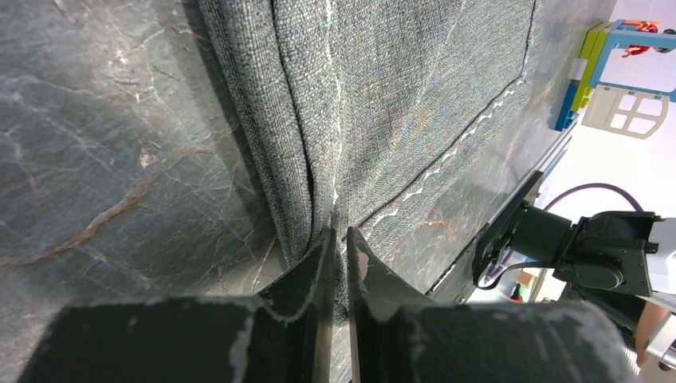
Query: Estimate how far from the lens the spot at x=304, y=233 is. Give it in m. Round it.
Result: 0.13 metres
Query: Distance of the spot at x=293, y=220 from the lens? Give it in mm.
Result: 121 millimetres
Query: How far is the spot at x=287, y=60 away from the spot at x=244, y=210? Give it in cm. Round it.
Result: 5 centimetres
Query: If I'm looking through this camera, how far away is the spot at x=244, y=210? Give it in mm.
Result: 114 millimetres
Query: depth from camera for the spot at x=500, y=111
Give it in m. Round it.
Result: 0.25 metres
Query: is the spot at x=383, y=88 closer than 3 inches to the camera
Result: no
